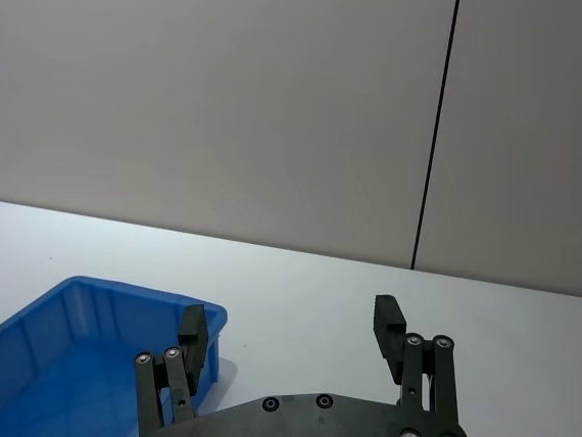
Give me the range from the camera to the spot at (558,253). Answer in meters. Depth: 0.524 meters.
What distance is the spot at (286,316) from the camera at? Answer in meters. Close to 0.477 meters.
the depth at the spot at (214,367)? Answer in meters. Close to 0.369 meters.
